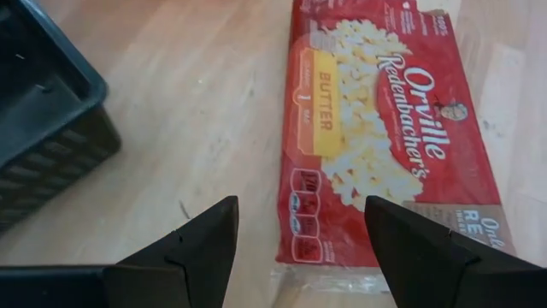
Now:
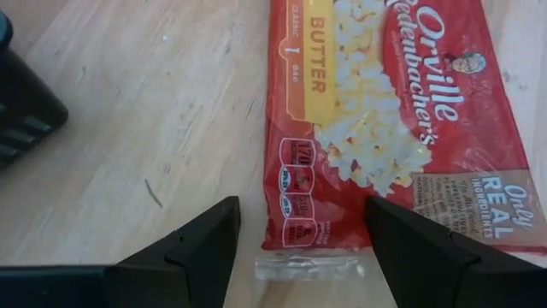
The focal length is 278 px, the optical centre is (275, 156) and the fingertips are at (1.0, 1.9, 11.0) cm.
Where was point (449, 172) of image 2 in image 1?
[437, 202]
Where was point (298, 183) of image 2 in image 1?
[306, 207]
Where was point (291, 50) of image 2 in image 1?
[303, 97]
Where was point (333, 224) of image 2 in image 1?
[337, 243]
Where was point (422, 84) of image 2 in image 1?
[415, 127]
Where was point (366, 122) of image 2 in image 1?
[364, 157]
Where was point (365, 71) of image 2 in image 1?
[365, 115]
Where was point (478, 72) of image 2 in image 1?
[461, 119]
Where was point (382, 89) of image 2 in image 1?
[377, 131]
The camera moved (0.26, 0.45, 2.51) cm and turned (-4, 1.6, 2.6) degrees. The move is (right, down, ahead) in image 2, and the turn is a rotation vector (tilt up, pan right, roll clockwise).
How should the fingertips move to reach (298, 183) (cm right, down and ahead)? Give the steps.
In image 1: (306, 207)
Lens distortion: small
With the camera's turn undone = (306, 207) rotated by (4, -1.6, -2.6) degrees = (300, 186)
Disparity in y = 186 - 183 = 3 px, too small to triangulate
Depth ≈ 10.7 cm
Right of the camera = (x - centre x) · depth / focal length = (298 - 275) · 10.7 / 278 = 0.9 cm
Down from the camera = (y - centre y) · depth / focal length = (183 - 156) · 10.7 / 278 = 1.0 cm
Offset = (right, down, depth) - fingertips = (0.9, 1.0, 10.7) - (1.0, 1.9, 11.0) = (-0.1, -0.9, -0.3) cm
Would closing now pinch that exact spot? yes
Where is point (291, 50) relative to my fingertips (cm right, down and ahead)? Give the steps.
In image 1: (303, 97)
Lens distortion: small
With the camera's turn undone = (303, 97) rotated by (4, -1.6, -2.6) degrees = (292, 75)
Disparity in y = 75 - 50 = 25 px
Pixels from centre = 75 - 156 = -81 px
Depth = (focal length · move down - pixels from centre · move ahead) / disparity = (278 · 0.45 - (-81) · 2.51) / 25 = (125.1 - (-203.31)) / 25 = 328.41 / 25 = 13.1 cm
Right of the camera = (x - centre x) · depth / focal length = (291 - 275) · 13.1 / 278 = 0.8 cm
Down from the camera = (y - centre y) · depth / focal length = (50 - 156) · 13.1 / 278 = -5.0 cm
Offset = (right, down, depth) - fingertips = (0.8, -5.0, 13.1) - (1.0, 1.9, 11.0) = (-0.2, -6.9, 2.1) cm
Would closing now pinch that exact spot? no
